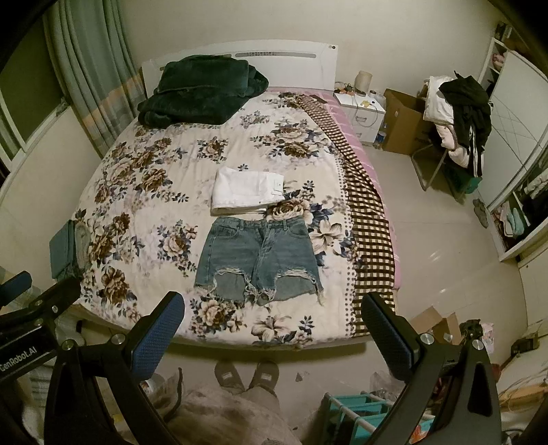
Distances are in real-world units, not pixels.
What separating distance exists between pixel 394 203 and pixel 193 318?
1759 millimetres

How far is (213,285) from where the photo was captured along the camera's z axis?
2.592 feet

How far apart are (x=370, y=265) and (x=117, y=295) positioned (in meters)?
1.13

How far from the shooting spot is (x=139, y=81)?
1.49m

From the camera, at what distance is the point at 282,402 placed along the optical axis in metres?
0.93

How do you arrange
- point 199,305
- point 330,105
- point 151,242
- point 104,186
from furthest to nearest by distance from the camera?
point 330,105
point 104,186
point 151,242
point 199,305

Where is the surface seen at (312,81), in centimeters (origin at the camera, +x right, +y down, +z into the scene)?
(37.5, -137.8, 154.0)

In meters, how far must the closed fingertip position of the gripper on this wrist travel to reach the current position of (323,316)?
0.70

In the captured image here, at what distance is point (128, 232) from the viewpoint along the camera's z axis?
2.904 ft

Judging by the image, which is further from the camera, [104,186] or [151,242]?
[104,186]

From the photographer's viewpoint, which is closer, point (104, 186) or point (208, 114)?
point (104, 186)

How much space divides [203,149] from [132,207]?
550 mm

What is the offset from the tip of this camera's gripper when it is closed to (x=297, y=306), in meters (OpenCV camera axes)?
(0.098, 0.244, 0.627)

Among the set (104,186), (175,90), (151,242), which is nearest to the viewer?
(151,242)

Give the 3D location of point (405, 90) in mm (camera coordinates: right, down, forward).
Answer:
(1429, -1515, 1520)

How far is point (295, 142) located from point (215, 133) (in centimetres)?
53.8

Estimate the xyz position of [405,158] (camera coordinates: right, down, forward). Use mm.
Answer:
(1550, -850, 1961)

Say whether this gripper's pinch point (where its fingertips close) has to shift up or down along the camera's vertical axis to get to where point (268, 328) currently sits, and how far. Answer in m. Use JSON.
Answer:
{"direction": "down", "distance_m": 0.324}

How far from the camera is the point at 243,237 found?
2.883ft

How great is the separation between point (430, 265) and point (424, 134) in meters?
1.40

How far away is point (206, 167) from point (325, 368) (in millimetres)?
1351

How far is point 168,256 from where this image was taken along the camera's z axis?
0.84 meters

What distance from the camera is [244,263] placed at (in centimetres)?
82.7

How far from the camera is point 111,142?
4.548 ft

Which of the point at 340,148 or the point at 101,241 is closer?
the point at 101,241

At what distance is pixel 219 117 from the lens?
1.30 metres

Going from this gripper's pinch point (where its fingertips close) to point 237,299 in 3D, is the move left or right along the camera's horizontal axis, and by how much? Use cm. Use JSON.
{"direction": "left", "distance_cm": 13.1}
